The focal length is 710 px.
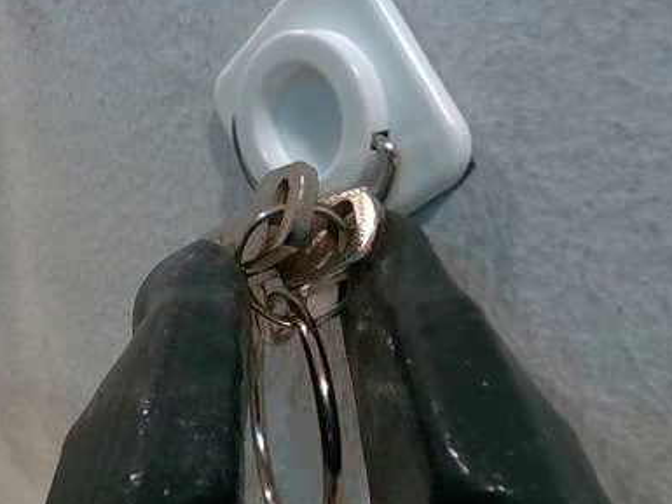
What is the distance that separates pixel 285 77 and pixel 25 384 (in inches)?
6.25

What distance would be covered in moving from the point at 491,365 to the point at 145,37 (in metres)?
0.103

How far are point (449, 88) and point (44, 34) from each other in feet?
0.382

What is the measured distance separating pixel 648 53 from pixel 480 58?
0.021 meters

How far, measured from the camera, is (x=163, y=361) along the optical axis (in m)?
0.067

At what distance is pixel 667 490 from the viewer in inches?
3.71

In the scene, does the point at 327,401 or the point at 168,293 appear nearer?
the point at 168,293

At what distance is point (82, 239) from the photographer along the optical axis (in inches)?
6.95

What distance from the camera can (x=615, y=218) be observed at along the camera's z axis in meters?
0.091

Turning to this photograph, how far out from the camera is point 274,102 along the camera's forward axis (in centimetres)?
11.4

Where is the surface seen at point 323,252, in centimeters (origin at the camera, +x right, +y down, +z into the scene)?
(-0.2, 0.0, 10.9)

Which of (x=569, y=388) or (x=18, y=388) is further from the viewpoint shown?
(x=18, y=388)

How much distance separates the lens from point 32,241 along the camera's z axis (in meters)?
0.197

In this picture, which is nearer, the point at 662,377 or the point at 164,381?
the point at 164,381

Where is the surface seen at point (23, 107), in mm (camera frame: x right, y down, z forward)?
(-85, -40, 184)

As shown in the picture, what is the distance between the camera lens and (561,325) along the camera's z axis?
98mm

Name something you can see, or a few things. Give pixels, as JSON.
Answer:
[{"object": "steel split ring", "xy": [297, 349]}]

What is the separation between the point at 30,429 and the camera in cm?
22.3
